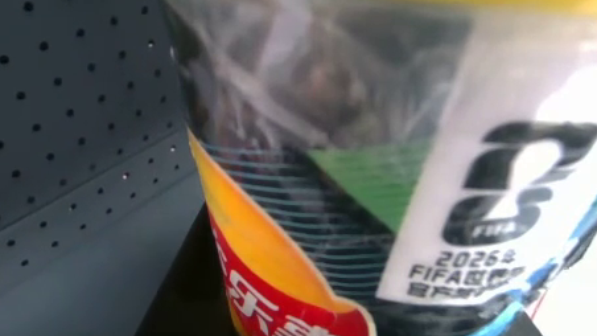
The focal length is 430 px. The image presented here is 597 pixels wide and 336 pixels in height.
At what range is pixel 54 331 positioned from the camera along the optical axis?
295 millimetres

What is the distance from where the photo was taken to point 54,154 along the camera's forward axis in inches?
11.79

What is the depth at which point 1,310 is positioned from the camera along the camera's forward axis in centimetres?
29.5

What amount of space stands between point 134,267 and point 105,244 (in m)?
0.03

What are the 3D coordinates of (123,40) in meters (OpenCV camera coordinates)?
(-0.123, -0.090, 0.305)

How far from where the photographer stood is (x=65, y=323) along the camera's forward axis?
30.1cm

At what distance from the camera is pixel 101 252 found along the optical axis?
0.34m

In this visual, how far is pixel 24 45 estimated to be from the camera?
0.26 metres

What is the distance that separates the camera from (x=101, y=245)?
349mm

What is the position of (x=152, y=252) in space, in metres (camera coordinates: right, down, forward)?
(-0.122, 0.070, 0.354)

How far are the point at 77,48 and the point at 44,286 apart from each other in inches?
7.00

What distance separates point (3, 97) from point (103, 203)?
117mm

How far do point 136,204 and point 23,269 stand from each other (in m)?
0.10

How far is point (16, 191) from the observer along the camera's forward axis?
287 mm

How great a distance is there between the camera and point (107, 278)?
1.086ft

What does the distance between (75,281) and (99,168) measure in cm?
8.9

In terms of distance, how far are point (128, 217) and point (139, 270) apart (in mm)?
54

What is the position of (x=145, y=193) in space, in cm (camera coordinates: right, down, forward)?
(-13.6, 2.3, 38.1)
